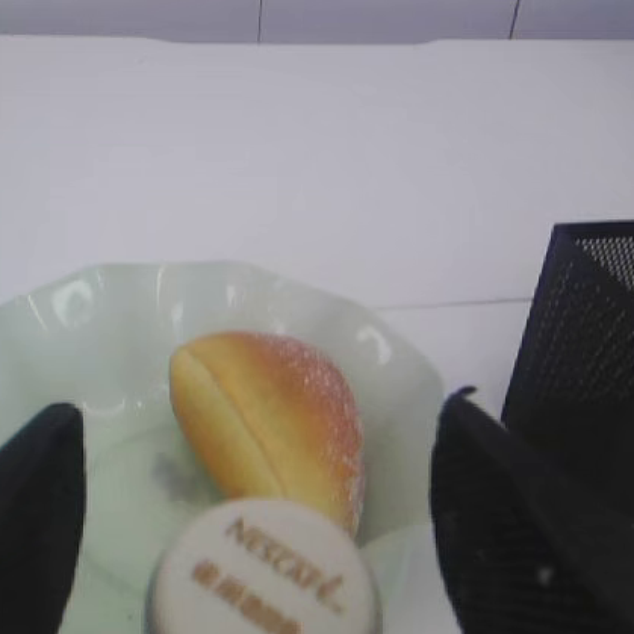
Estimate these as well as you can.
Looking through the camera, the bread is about 29 cm away.
